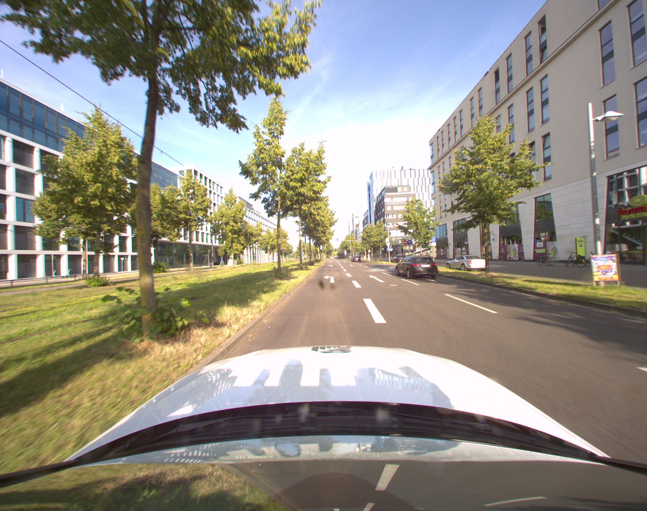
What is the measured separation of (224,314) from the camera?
5628 mm

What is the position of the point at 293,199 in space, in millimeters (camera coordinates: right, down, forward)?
(-1874, -2904, 13020)

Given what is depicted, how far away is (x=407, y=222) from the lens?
23.5m

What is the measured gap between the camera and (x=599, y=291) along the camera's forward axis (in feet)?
25.9

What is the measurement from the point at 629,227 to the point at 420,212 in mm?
15656

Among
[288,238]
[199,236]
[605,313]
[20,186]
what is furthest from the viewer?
[199,236]

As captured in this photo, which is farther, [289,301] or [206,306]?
[289,301]

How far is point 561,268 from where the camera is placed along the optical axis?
1803 cm

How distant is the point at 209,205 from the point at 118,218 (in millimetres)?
10818

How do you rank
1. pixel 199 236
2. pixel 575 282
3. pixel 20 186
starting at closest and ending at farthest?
1. pixel 575 282
2. pixel 20 186
3. pixel 199 236

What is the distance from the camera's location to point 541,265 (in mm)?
21286

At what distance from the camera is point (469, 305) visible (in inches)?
285

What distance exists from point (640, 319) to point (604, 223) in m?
21.0

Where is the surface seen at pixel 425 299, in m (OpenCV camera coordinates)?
(3.27, 1.50, 8.13)

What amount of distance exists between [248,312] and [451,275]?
13.6 m

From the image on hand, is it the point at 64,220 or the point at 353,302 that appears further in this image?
the point at 64,220

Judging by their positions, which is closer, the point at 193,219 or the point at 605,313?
the point at 605,313

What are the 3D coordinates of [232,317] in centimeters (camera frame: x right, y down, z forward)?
(-219, 141, 552)

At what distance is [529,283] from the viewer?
10.4 meters

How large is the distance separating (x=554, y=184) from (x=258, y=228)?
38.8m

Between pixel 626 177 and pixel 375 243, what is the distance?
116 ft

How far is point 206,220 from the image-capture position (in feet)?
93.1

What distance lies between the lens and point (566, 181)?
22.2 metres
